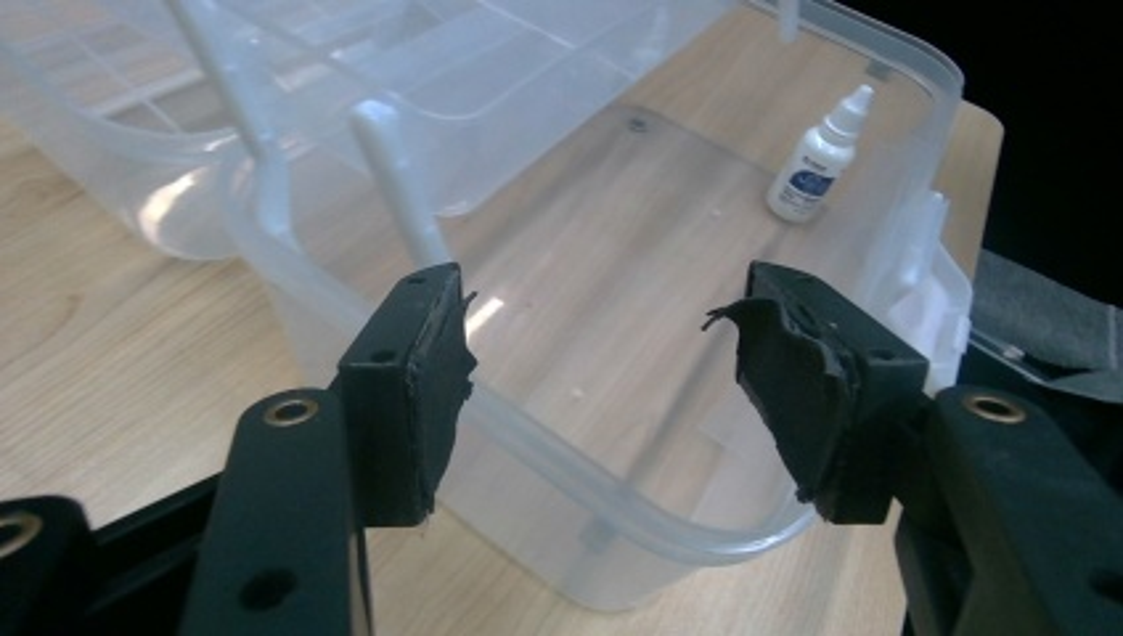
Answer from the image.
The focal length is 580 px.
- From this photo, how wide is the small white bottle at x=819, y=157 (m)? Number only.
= 0.028
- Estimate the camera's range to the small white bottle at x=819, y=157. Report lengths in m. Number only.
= 0.322
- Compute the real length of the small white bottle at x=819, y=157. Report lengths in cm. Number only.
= 8.2
